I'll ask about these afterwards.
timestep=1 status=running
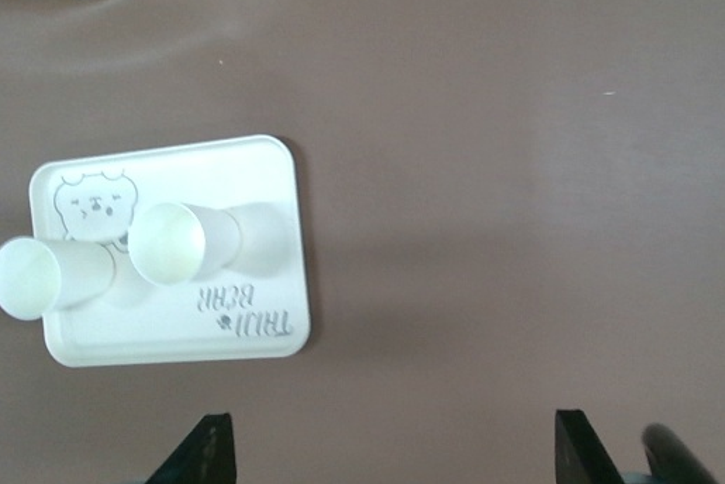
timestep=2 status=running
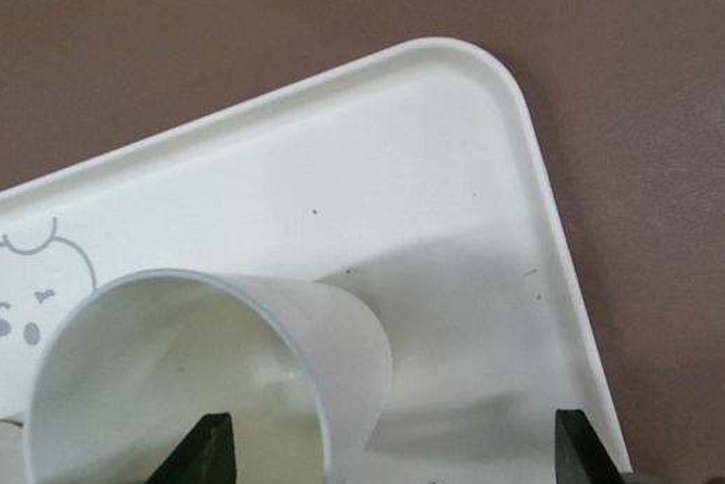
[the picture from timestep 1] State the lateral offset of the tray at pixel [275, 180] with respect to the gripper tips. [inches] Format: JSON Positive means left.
{"left_in": 5.5}
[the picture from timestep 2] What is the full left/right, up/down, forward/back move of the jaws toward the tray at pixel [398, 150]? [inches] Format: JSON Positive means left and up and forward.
{"left_in": 0.0, "up_in": 3.2, "forward_in": 1.6}
